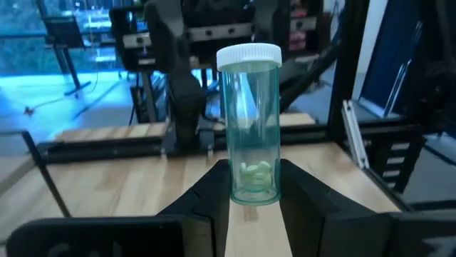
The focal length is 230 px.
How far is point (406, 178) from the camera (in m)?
0.624
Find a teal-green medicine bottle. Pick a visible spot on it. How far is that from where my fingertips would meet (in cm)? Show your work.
Where the fingertips would meet: pixel (251, 171), depth: about 11.0 cm
Teal-green medicine bottle: pixel (249, 61), depth: about 9.0 cm
Ahead = object depth - fingertip depth = 9.0 - 11.0 = -2.0 cm
Right of the fingertips: about -0.3 cm
Down from the fingertips: about -4.6 cm
Total distance = sqrt(ahead^2 + right^2 + down^2) = sqrt((-2.0)^2 + (-0.3)^2 + (-4.6)^2) = 5.0 cm
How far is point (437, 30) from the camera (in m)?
0.500
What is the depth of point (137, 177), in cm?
47.9
